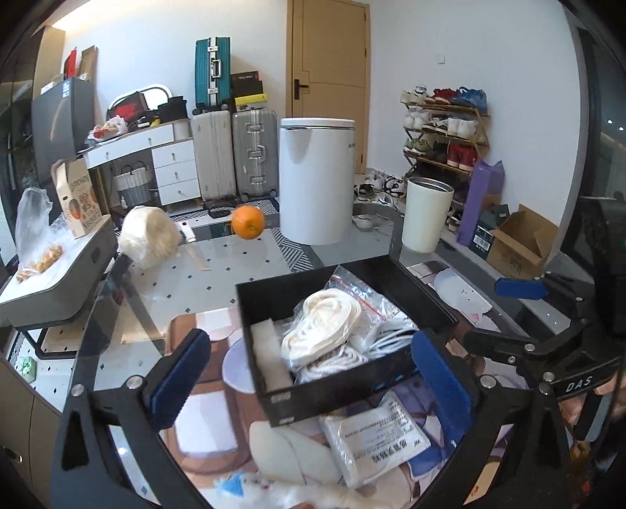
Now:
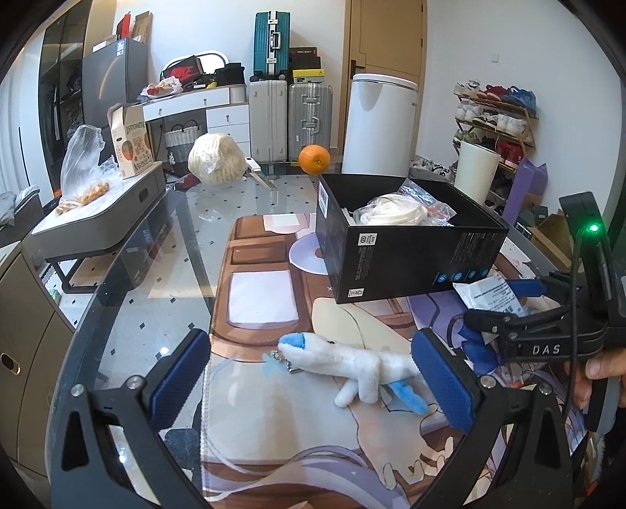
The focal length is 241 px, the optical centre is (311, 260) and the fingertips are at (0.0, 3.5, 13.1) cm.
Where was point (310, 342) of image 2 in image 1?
[248, 492]
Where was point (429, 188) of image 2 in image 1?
[364, 273]
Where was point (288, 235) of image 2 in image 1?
[220, 343]
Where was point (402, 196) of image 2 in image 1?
[332, 293]
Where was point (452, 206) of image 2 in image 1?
[389, 298]
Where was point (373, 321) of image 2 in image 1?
[309, 443]
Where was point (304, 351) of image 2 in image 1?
[244, 498]
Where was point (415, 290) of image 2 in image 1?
[351, 402]
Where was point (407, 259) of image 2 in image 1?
[331, 394]
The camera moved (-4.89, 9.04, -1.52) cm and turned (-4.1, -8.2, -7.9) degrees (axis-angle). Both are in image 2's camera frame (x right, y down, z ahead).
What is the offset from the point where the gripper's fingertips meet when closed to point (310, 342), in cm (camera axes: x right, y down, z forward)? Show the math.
Same point in image 1: (248, 492)
Lens distortion: too large to triangulate
Depth by eye ≈ 12.6 cm
Right of the camera ≈ -0.1 cm
Down from the camera ≈ 4.5 cm
From the fingertips = (right, down, depth) - fingertips = (-0.1, 4.5, 12.6) - (0.0, 3.5, 13.1) = (-0.1, 1.0, -0.5) cm
Between the fingers? yes
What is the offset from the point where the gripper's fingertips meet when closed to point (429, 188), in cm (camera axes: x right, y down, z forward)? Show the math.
Same point in image 1: (364, 273)
Lens distortion: too large to triangulate
Depth by eye ≈ 26.8 cm
Right of the camera ≈ 14.8 cm
Down from the camera ≈ -9.0 cm
From the fingertips = (right, down, depth) - fingertips = (14.8, -9.0, 26.8) - (0.0, 3.5, 13.1) = (14.8, -12.5, 13.7) cm
Between the fingers? no
